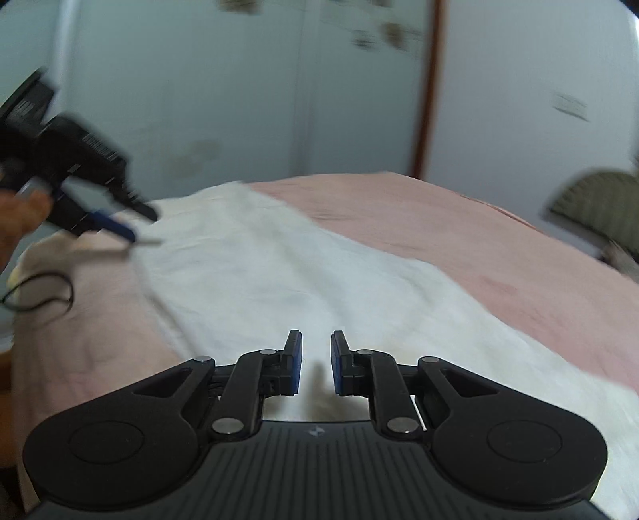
Does the point at (393, 115) or the bed at (499, 248) sit farther from the camera? Answer: the point at (393, 115)
does the point at (168, 179) exceed 0.4 metres in distance from the camera Answer: yep
Estimate the real-world distance between the point at (444, 83) and the bed at (499, 248). Measure in m. No need to be exact. Answer: 1.38 metres
is the point at (162, 93) more distant from the lens than the point at (444, 83) Answer: nope
Is the camera closer to the point at (110, 221) than to the point at (453, 199)? Answer: yep
camera to the point at (296, 98) distance pls
Measure in m. No need to be exact. Answer: 0.89 metres
Based on this photo, what's the distance between the point at (110, 221) and the point at (296, 98)? Measure in m. No need to be exact. Answer: 0.84 metres
